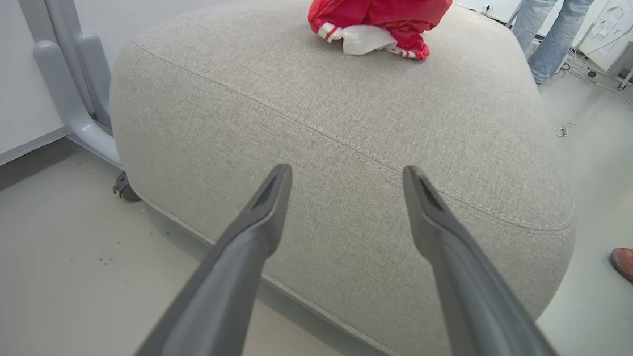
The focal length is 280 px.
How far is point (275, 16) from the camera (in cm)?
36.4
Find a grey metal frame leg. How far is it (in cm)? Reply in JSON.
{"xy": [72, 83], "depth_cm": 47.4}
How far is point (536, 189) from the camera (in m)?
0.237
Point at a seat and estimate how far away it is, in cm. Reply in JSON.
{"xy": [345, 128], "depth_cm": 24.8}
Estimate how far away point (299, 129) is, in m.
0.249
